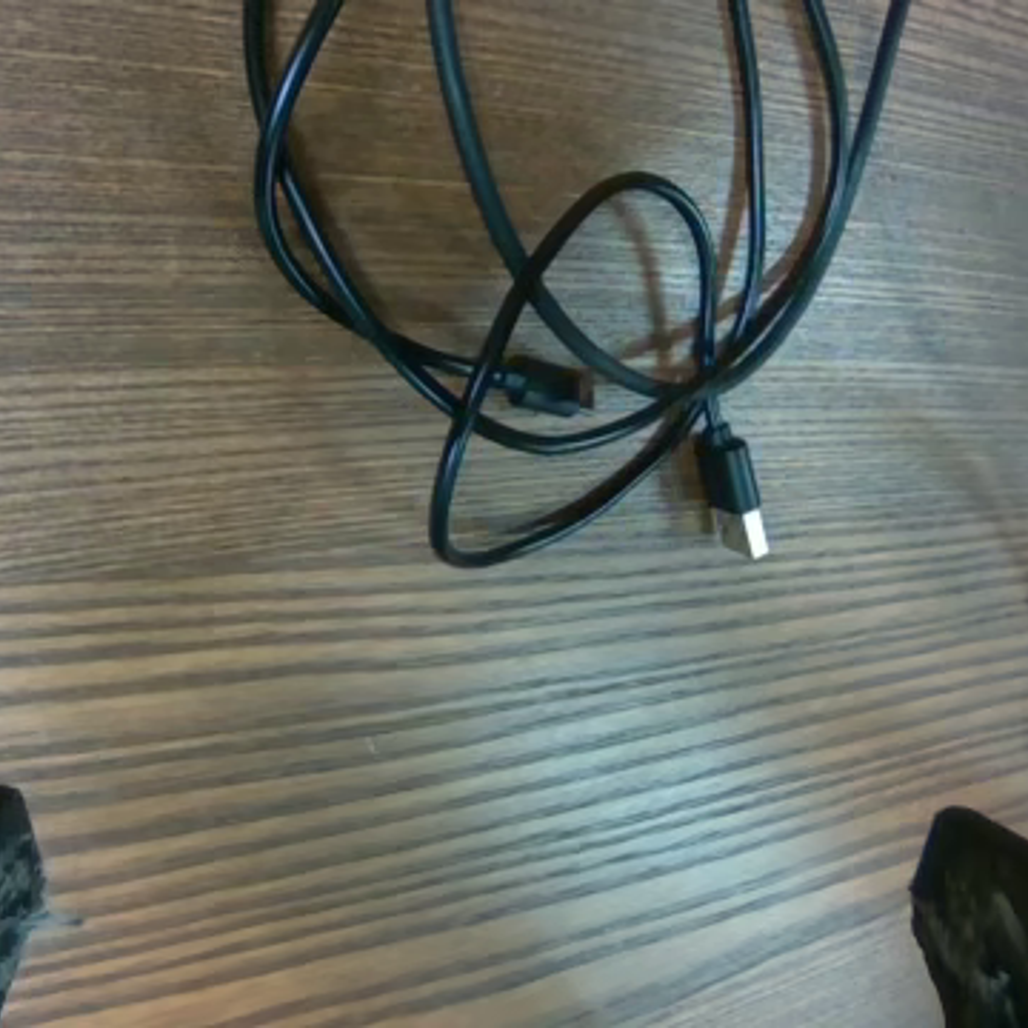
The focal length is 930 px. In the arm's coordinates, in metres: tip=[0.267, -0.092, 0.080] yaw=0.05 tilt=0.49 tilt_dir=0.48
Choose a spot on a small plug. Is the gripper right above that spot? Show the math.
Small plug: pixel (726, 469)
Going straight down, the gripper lands at: (268, 571)
Error right in the image ~ 0.106 m
Error up in the image ~ 0.013 m
Image right, in the arm's axes = (cos(yaw), sin(yaw)) = (cos(0.05), sin(0.05)) = (0.999, 0.050)
Image up, in the arm's axes = (-sin(yaw), cos(yaw)) = (-0.050, 0.999)
Move = error right * image right + error up * image up = 0.106 * (0.999, 0.050) + 0.013 * (-0.050, 0.999) = (0.105, 0.018) m
Target = tip + move = (0.267, -0.092) + (0.105, 0.018) = (0.372, -0.074) m
Length of the move = sqrt(0.105**2 + 0.018**2) = 0.107 m
Lined up (within 0.02 m)? 0.107 >= 0.02, so no
